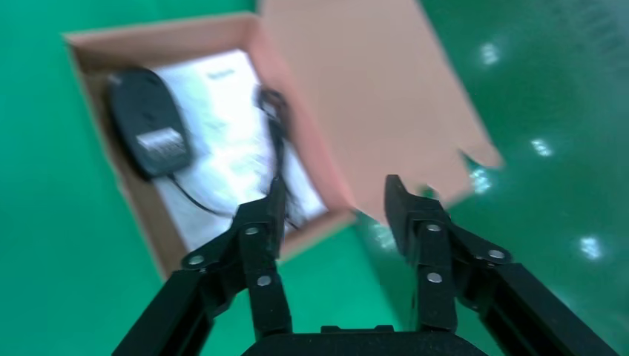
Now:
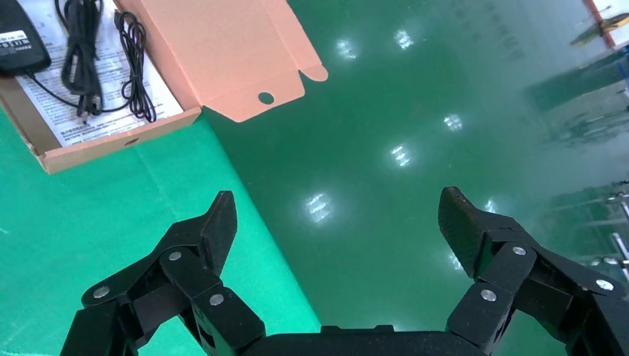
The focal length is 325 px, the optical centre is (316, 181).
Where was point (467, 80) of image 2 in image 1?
out of view
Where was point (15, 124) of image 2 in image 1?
[154, 243]
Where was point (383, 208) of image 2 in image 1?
hidden
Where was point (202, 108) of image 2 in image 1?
[357, 215]
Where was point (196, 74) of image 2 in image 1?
[349, 169]
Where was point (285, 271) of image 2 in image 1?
out of view
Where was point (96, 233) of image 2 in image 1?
out of view
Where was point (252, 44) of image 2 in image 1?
[409, 122]
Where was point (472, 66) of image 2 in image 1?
out of view
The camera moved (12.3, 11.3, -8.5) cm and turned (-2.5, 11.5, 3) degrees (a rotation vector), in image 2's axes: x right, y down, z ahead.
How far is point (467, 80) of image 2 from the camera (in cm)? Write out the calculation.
Match in image 1: out of view, so can't triangulate
Estimated depth: about 84.5 cm
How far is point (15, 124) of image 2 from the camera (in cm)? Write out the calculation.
Match in image 1: (154, 243)
Lens distortion: small
Without the rotation = (154, 243) rotated by (2.5, -11.5, -3) degrees = (68, 247)
Shift in y = 247 - 124 = 123 px
Pixels from centre = 247 - 181 = 66 px
Depth = (focal length * move down - pixels from centre * move ahead) / shift = (325 * 11.3 - 66 * (-8.5)) / 123 = (3672.5 - (-561)) / 123 = 4233.5 / 123 = 34.4 cm
